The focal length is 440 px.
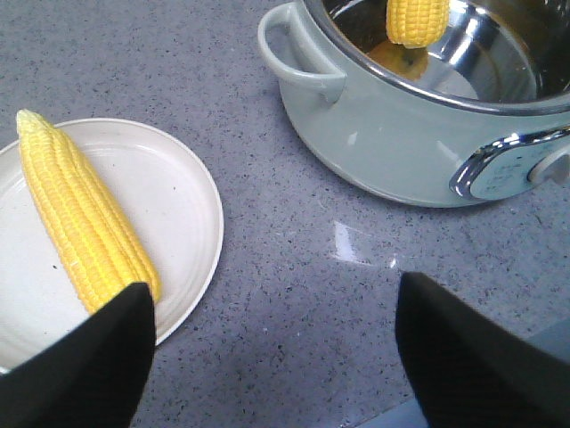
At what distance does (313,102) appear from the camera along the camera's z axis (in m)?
0.310

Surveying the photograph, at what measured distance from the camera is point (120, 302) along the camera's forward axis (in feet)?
0.327

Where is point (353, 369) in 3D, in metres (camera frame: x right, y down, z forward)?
(0.054, 0.120, 0.304)

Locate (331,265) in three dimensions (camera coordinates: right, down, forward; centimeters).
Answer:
(4.4, 5.4, 33.6)

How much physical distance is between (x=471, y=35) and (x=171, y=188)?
30.4 cm

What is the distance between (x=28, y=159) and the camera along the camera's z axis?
30.0cm

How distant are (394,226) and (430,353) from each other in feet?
0.876

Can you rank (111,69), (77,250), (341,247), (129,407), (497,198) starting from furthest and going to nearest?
(111,69) → (341,247) → (497,198) → (77,250) → (129,407)

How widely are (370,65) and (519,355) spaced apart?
0.688ft

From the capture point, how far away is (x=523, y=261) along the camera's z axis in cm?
34.3

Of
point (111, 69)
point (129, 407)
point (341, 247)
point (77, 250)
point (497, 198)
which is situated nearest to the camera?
point (129, 407)

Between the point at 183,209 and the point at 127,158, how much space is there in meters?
0.066

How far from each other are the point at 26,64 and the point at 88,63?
0.055 metres

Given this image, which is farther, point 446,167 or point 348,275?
point 348,275

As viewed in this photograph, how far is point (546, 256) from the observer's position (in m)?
0.346

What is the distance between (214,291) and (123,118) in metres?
0.173

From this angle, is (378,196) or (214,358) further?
(378,196)

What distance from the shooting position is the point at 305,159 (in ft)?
1.226

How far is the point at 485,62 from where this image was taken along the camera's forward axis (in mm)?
402

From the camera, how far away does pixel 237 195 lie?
1.170 ft

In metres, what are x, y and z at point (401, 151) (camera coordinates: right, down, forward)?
(0.083, -0.029, 0.289)

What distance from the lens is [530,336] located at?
0.317m

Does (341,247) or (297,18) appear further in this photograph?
(341,247)
